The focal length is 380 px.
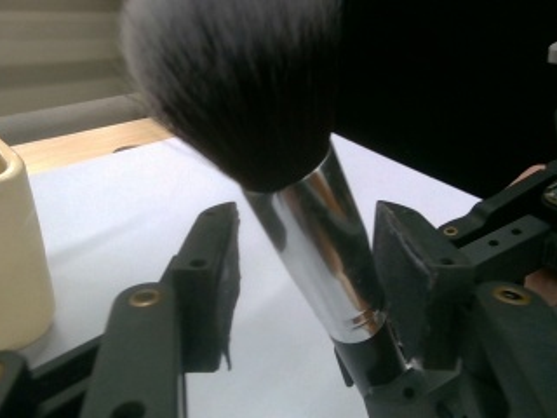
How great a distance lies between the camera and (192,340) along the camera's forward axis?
0.234 ft

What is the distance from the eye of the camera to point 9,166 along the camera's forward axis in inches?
6.24

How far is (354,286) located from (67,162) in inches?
15.58

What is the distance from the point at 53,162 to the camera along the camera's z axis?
38.9 centimetres

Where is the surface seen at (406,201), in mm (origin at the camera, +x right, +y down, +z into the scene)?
(143, -9, 426)

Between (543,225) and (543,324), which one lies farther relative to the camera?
(543,225)

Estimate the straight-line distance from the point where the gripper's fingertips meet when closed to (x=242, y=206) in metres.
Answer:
0.250

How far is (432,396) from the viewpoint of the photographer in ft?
0.333

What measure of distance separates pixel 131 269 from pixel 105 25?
4.955 ft

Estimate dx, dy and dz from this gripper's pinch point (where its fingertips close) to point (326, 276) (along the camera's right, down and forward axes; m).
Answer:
(0.003, 0.007, -0.030)

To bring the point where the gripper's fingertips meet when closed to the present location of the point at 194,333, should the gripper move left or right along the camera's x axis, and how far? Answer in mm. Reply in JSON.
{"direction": "left", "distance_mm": 23}

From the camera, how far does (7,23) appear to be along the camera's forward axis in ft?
3.881

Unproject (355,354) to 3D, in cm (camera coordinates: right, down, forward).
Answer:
(2.0, 3.8, 10.0)

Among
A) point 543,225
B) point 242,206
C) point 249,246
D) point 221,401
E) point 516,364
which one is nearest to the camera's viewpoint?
point 516,364

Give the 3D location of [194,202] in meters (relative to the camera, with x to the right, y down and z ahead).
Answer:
(-0.078, -0.006, 0.347)

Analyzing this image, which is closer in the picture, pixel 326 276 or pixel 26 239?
pixel 326 276

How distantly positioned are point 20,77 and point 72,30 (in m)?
0.252

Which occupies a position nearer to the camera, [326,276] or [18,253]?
[326,276]

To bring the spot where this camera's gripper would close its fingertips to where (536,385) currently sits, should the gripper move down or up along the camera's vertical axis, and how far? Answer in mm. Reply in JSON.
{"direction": "down", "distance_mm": 17}

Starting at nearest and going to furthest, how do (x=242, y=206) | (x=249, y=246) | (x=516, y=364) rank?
(x=516, y=364) < (x=249, y=246) < (x=242, y=206)

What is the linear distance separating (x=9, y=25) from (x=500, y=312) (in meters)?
1.568

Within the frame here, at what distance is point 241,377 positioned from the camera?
0.710 ft

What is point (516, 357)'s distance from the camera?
0.184ft

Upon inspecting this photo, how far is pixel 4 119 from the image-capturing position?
1.342m

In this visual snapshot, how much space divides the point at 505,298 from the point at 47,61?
163.0cm

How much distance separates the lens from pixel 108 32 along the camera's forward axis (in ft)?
4.822

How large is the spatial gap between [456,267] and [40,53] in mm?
1609
